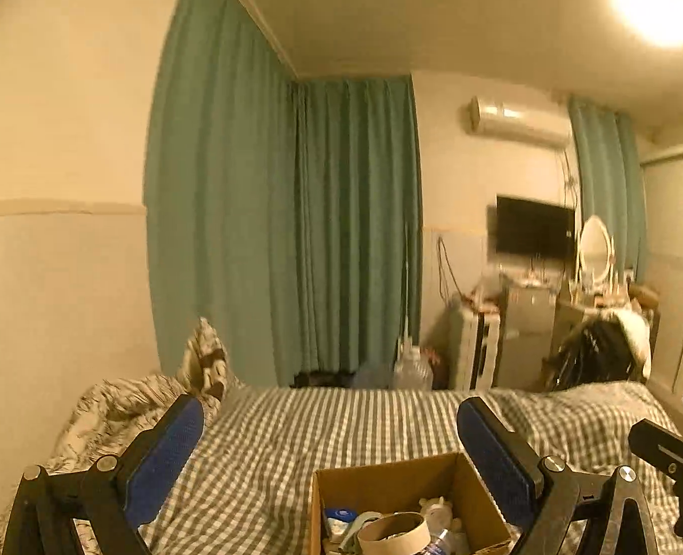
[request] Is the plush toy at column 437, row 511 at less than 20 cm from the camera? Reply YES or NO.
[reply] NO.
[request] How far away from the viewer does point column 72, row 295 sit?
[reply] Roughly 45.1 cm.
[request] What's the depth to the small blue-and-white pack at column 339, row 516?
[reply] Roughly 33.6 cm.
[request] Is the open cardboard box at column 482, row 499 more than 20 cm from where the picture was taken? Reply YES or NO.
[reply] YES.
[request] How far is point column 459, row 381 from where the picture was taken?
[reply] Roughly 182.5 cm.
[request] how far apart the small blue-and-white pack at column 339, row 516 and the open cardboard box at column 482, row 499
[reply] Roughly 19.9 cm.
